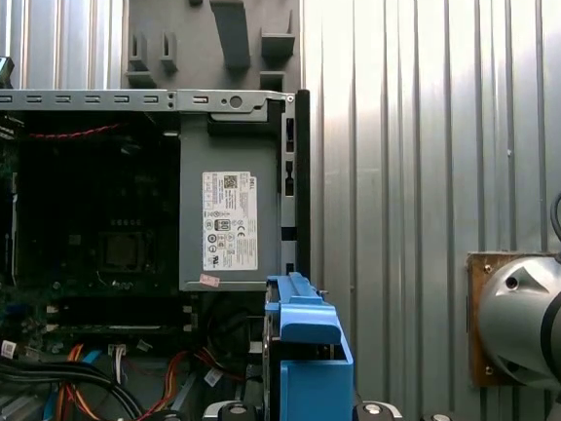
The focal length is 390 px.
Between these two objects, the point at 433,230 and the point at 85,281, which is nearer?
the point at 85,281

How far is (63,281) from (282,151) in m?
0.31

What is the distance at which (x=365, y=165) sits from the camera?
47.1cm

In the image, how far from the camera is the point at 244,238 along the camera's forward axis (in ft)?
0.99

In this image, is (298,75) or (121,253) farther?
(298,75)

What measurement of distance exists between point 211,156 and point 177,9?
0.876 feet

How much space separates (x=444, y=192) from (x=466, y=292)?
0.12m

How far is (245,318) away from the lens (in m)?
0.43

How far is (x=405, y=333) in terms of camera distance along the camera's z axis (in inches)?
18.01

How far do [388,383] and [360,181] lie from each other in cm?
24.4

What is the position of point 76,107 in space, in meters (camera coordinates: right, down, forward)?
(-0.154, -0.078, 0.290)

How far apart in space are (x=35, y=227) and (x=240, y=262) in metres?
0.24

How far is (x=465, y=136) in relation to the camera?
0.48 metres

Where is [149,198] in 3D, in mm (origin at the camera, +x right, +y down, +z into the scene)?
(-149, -14, 437)

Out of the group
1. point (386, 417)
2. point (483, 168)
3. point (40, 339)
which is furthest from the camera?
point (483, 168)

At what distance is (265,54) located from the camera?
1.522 feet

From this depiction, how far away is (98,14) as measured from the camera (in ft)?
1.55

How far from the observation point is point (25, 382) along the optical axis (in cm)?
35.3

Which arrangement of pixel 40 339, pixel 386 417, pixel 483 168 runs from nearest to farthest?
pixel 386 417 < pixel 40 339 < pixel 483 168

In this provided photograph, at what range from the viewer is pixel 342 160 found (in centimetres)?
47.0

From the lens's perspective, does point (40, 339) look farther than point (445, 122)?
No

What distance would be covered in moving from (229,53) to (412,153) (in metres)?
0.25

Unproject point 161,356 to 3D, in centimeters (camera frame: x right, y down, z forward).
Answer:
(-13.2, 16.0, 41.7)
